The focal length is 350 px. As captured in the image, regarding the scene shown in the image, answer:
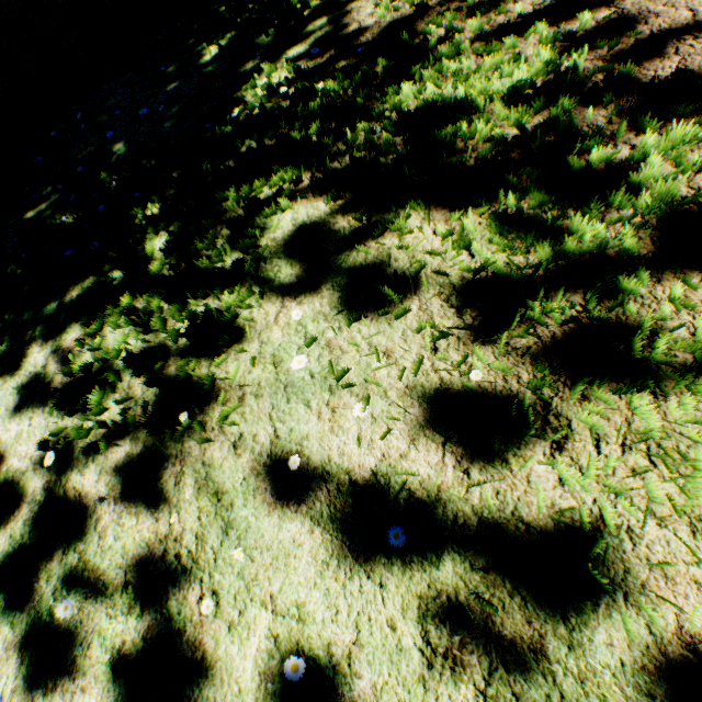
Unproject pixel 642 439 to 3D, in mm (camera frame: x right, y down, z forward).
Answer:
(1082, 328, 1304)

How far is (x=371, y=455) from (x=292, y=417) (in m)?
0.45

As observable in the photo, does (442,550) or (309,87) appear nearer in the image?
(442,550)

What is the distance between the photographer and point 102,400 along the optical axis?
2250 mm

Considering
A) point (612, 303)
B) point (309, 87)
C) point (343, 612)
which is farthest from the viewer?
point (309, 87)

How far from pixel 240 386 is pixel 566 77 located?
2.80 metres

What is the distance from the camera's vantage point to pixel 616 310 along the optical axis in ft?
4.93

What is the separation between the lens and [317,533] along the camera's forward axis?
1.52 meters

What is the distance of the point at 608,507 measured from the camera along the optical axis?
1.25 meters

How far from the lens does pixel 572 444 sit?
1.39 meters

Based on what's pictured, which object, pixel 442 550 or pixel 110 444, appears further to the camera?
pixel 110 444

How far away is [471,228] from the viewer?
6.03ft

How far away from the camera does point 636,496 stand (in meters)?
1.28

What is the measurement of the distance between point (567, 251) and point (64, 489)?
3.03 meters

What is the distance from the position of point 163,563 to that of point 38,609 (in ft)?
2.43

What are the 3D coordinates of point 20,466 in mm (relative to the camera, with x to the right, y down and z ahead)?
(-2122, 742, 2252)

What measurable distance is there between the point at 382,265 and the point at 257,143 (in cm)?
178

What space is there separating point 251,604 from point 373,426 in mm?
911

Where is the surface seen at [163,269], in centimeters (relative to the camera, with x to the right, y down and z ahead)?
(-140, -61, 264)

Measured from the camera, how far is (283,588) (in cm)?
148

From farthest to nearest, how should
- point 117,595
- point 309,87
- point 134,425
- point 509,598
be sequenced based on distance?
point 309,87, point 134,425, point 117,595, point 509,598

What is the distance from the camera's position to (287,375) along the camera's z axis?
1.88 metres

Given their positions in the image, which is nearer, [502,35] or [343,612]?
[343,612]
